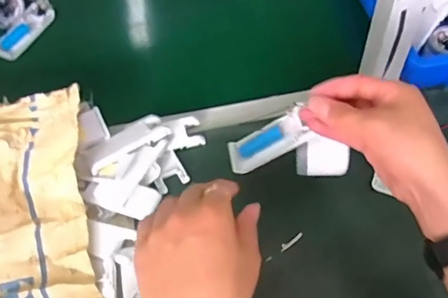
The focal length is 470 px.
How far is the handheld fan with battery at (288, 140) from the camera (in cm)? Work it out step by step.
Opposite edges: (228, 147), (349, 147)
Actual size ≈ 12.4 cm
Size in pixels = 349 − 228 = 121 px
Depth = focal length × actual size ÷ size in pixels = 470 × 12.4 ÷ 121 = 48.2 cm
